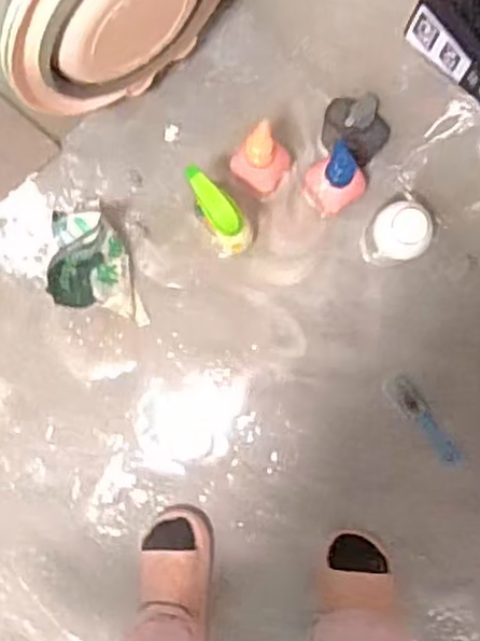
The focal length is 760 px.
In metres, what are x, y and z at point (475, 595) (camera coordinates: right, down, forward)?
(0.332, 0.387, 1.044)

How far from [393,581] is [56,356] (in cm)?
58.9

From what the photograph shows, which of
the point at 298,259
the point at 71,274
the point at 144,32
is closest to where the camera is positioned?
the point at 144,32

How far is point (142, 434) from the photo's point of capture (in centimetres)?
111.0

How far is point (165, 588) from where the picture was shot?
1.034 metres

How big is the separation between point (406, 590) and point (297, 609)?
0.161 metres

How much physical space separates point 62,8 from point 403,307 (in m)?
0.599

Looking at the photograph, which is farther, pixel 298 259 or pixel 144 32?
pixel 298 259

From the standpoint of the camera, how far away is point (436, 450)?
1077 mm

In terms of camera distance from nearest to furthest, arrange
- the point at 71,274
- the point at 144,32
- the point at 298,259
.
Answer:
the point at 144,32 → the point at 71,274 → the point at 298,259

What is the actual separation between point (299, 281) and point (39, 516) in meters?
0.520

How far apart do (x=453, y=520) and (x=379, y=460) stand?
0.134 meters

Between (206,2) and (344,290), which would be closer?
(206,2)

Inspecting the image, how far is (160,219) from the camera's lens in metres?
1.106

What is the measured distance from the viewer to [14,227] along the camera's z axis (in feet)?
3.627

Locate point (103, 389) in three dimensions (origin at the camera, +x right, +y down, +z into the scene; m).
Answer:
(-0.199, 0.101, 1.110)

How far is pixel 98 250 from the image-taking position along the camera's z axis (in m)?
1.019

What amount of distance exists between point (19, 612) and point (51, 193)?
0.619m

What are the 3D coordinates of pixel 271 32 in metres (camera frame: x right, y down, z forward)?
(0.044, -0.395, 1.073)

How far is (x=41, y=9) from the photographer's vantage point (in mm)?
758

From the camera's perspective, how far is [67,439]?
3.671 feet

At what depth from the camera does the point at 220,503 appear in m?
1.102

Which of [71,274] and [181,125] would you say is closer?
[71,274]
